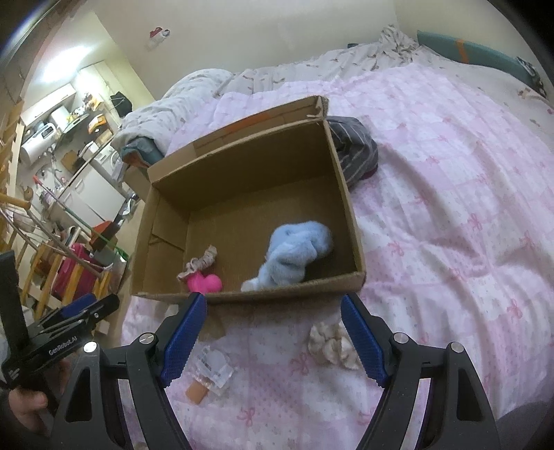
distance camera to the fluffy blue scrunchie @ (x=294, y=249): 0.180 meters
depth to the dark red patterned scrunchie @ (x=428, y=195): not in the image
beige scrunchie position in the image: (x=203, y=263)
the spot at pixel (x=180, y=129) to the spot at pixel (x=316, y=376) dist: 0.778 meters
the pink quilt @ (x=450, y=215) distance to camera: 0.204 meters
